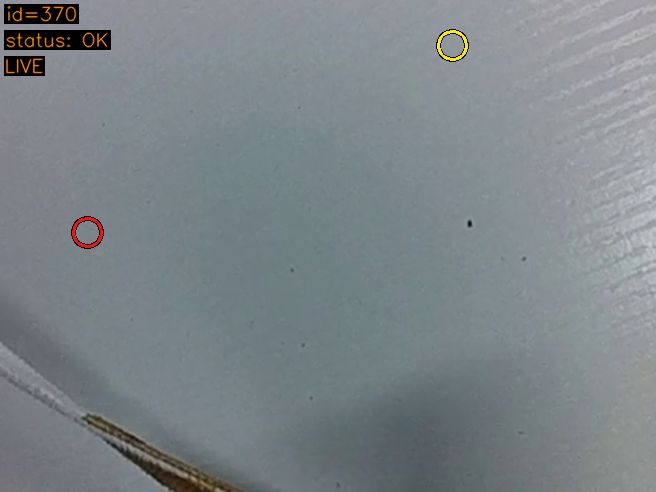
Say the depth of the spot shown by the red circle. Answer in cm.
Maybe 15.5 centimetres.

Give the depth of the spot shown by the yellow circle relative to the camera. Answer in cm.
Around 11.4 centimetres.

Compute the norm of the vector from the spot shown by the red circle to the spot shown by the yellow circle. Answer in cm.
Approximately 11.2 centimetres.

